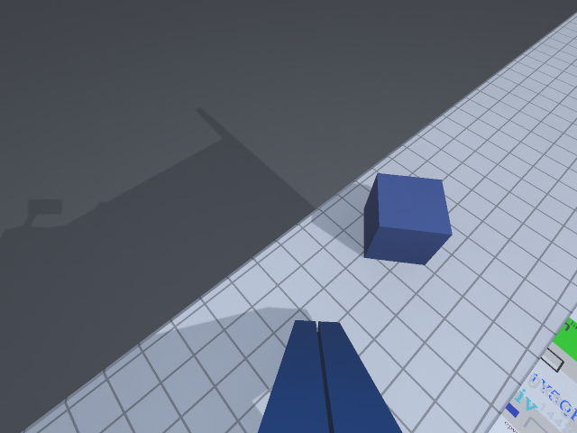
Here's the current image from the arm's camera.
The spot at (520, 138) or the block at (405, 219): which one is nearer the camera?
The block at (405, 219) is nearer the lens.
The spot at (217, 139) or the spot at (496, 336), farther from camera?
I think the spot at (217, 139).
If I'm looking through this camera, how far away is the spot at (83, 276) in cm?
Approximately 111.0 cm.
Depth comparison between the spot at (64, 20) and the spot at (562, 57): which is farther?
Looks like the spot at (64, 20).
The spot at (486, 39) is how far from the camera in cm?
I'd estimate 208.4 cm.
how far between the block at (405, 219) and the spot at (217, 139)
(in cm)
Roughly 149.9 cm in a straight line.
